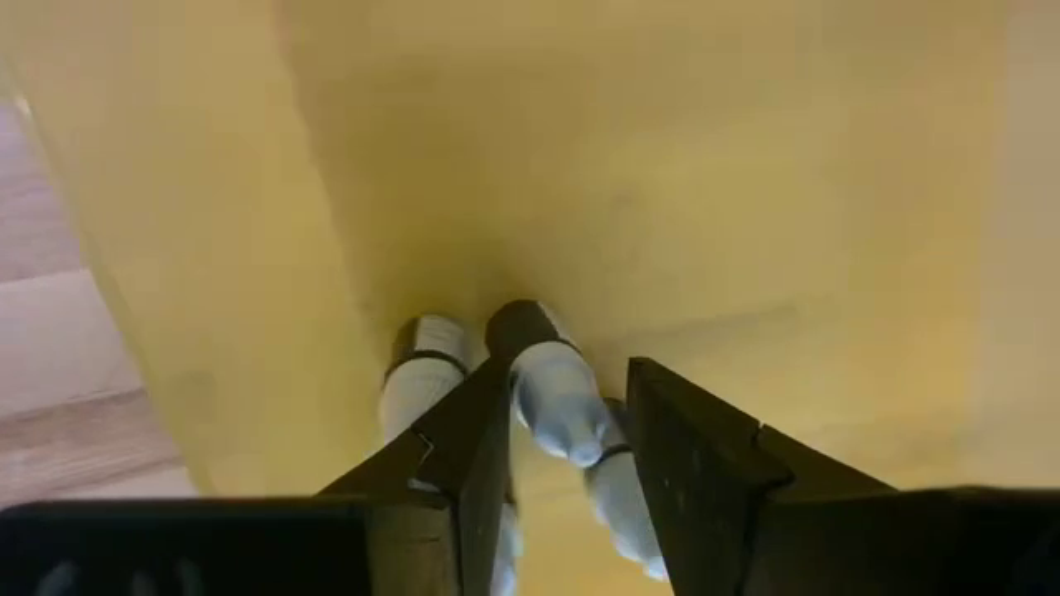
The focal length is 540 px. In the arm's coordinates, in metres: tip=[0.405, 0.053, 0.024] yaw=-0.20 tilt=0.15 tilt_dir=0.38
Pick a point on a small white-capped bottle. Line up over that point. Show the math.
Small white-capped bottle: pixel (550, 394)
Spot straight below the gripper: (579, 388)
Offset right in the picture ≈ -0.006 m
Offset up in the picture ≈ 0.001 m
Picture right, in the arm's axes = (cos(yaw), sin(yaw)) = (cos(-0.20), sin(-0.20)) = (0.980, -0.199)
Picture up, in the arm's axes = (-sin(yaw), cos(yaw)) = (0.199, 0.980)
Move = offset right × picture right + offset up × picture up = -0.006 × (0.980, -0.199) + 0.001 × (0.199, 0.980) = (-0.006, 0.002) m
Goal = tip + move = (0.405, 0.053) + (-0.006, 0.002) = (0.399, 0.055) m
Distance to move = √((-0.006)² + 0.002²) = 0.006 m
Lined up before moving (within 0.02 m)? 0.006 < 0.02, so yes
